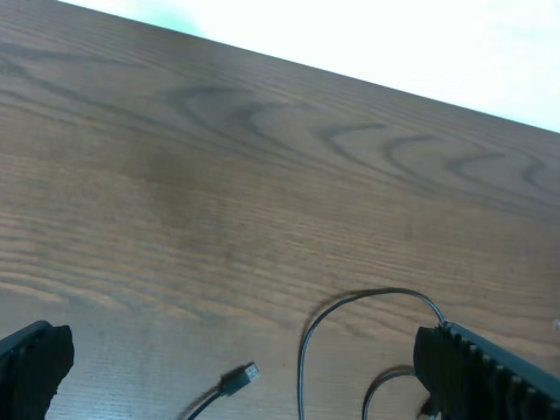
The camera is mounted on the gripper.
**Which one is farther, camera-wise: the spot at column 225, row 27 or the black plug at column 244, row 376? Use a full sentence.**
Of the spot at column 225, row 27 and the black plug at column 244, row 376, the more remote from the camera is the spot at column 225, row 27.

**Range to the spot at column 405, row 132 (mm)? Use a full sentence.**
From the viewpoint of this photo, the spot at column 405, row 132 is 553 mm away.

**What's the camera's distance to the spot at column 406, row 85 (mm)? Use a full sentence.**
The distance from the camera to the spot at column 406, row 85 is 566 mm.

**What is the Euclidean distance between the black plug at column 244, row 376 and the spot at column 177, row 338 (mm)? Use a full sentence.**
Measured in 3D, the distance from the black plug at column 244, row 376 to the spot at column 177, row 338 is 79 mm.

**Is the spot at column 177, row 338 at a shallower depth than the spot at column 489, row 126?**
yes

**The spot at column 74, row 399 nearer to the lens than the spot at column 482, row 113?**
yes

